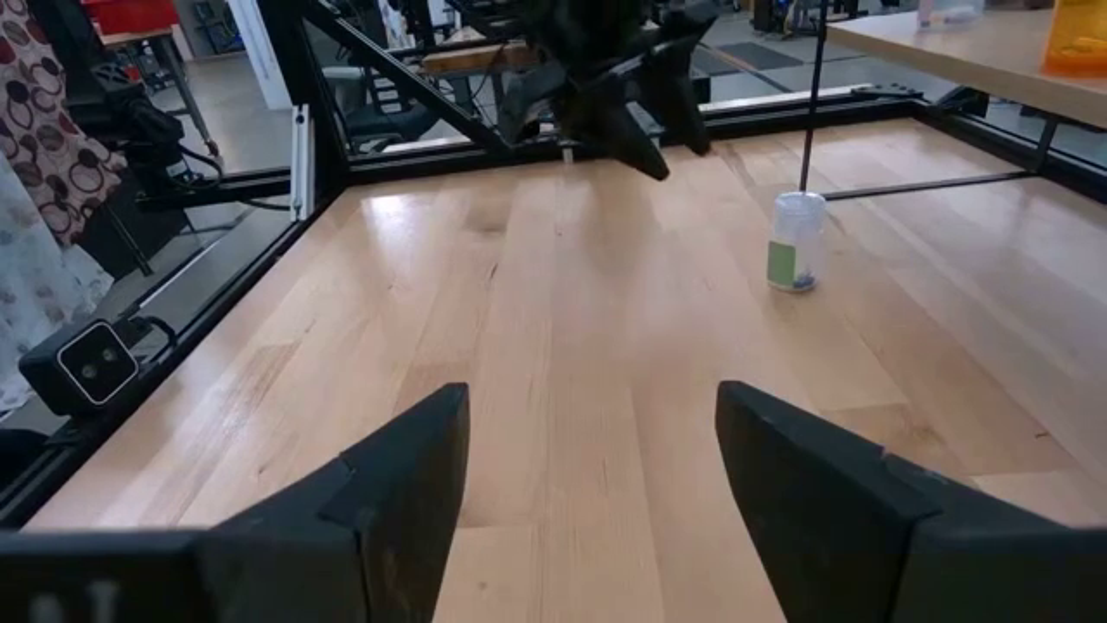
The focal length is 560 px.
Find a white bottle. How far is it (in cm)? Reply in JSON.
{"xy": [801, 206], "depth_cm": 36.2}
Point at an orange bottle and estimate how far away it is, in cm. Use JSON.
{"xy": [1069, 61], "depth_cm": 23.2}
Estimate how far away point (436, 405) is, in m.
0.090
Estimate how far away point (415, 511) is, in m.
0.072
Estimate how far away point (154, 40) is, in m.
3.292
